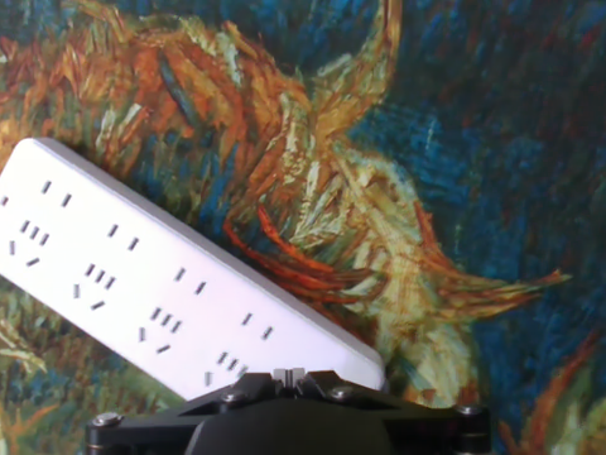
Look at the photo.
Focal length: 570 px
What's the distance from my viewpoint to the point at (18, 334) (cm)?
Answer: 33.9
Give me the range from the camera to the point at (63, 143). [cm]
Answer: 32.2
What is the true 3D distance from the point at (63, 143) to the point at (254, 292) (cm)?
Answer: 14.0
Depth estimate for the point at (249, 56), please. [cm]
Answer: 30.4
